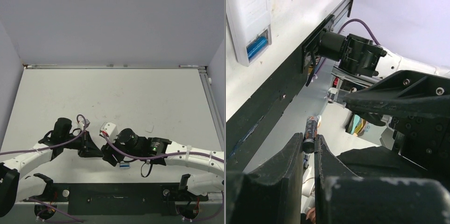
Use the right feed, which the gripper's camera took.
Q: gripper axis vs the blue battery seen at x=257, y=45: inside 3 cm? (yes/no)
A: No.
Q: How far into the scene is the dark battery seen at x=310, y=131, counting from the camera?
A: About 14.8 cm.
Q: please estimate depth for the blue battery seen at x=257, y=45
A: About 23.7 cm.
